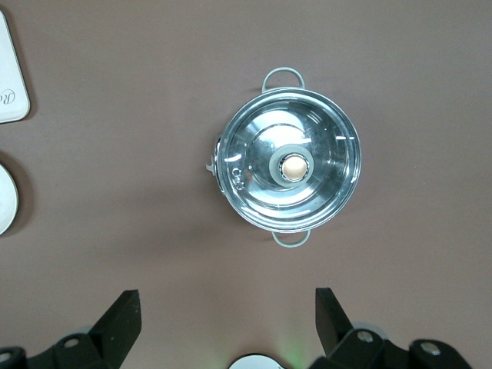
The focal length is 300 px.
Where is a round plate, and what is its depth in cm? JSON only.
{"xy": [9, 197], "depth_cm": 61.1}
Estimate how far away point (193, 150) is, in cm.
61.8
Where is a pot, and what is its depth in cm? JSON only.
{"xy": [286, 164], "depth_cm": 44.3}
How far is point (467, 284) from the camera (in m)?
0.677
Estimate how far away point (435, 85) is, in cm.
60.1
